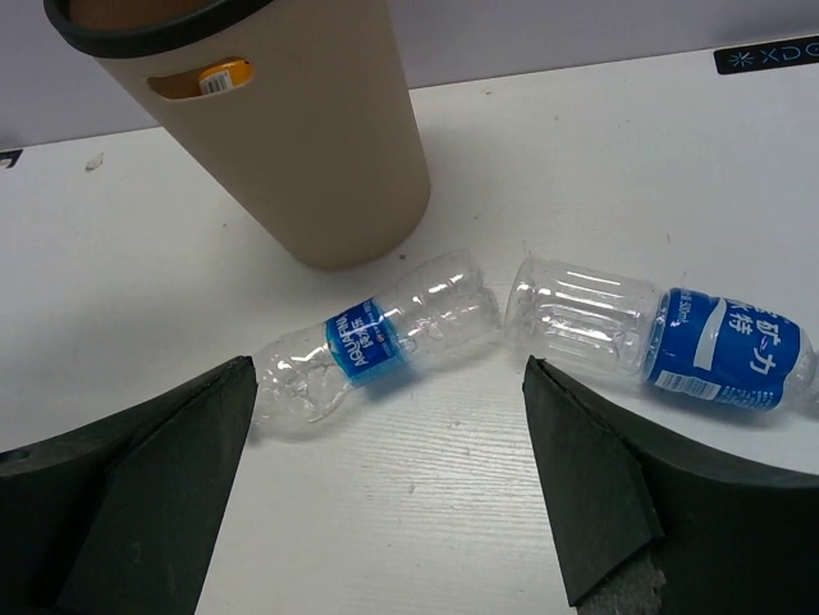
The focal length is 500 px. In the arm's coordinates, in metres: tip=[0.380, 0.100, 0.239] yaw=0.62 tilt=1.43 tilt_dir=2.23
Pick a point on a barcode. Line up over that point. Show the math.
Barcode: at (675, 383)
Going straight down, the gripper lands at: (491, 504)
Error right in the image: about 0.121 m
Error up in the image: about 0.058 m
Image right, in the arm's axes = (cos(yaw), sin(yaw)) = (cos(0.62), sin(0.62)) = (0.814, 0.581)
Image up, in the arm's axes = (-sin(yaw), cos(yaw)) = (-0.581, 0.814)
Move = error right * image right + error up * image up = 0.121 * (0.814, 0.581) + 0.058 * (-0.581, 0.814) = (0.065, 0.118) m
Target = tip + move = (0.380, 0.100) + (0.065, 0.118) = (0.445, 0.218) m
Distance to move = sqrt(0.065^2 + 0.118^2) = 0.135 m
Lined up to begin with (within 0.02 m)? 0.135 >= 0.02, so no
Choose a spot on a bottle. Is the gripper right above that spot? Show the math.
Bottle: at (602, 326)
Going straight down, the gripper lands at: (491, 504)
Error right in the image: about 0.086 m
Error up in the image: about 0.100 m
Image right, in the arm's axes = (cos(yaw), sin(yaw)) = (cos(0.62), sin(0.62)) = (0.814, 0.581)
Image up, in the arm's axes = (-sin(yaw), cos(yaw)) = (-0.581, 0.814)
Move = error right * image right + error up * image up = 0.086 * (0.814, 0.581) + 0.100 * (-0.581, 0.814) = (0.012, 0.131) m
Target = tip + move = (0.380, 0.100) + (0.012, 0.131) = (0.392, 0.231) m
Distance to move = sqrt(0.012^2 + 0.131^2) = 0.132 m
Lined up (within 0.02 m)? 0.132 >= 0.02, so no
